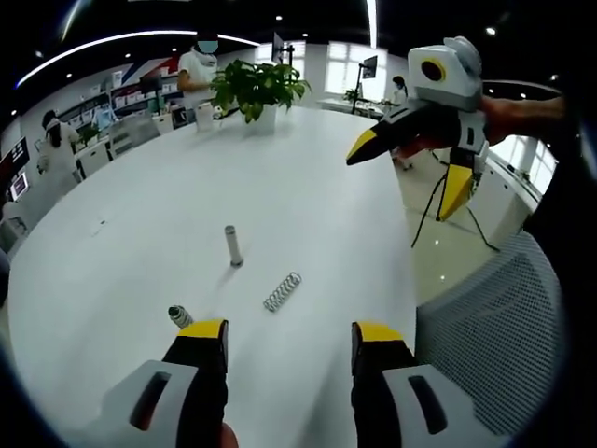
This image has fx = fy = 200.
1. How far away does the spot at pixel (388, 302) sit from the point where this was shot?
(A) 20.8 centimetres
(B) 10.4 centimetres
(A) 20.8 centimetres
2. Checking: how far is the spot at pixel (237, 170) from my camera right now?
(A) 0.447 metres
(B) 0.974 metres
(A) 0.447 metres
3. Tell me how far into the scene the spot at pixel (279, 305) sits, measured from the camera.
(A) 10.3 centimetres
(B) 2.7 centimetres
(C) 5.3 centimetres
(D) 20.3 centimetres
(D) 20.3 centimetres
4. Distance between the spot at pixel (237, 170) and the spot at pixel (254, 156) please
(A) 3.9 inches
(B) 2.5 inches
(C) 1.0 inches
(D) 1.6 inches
(A) 3.9 inches
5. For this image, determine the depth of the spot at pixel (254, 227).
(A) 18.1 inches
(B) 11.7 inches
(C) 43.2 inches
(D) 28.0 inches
(B) 11.7 inches
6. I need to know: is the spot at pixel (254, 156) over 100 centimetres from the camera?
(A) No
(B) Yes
(A) No
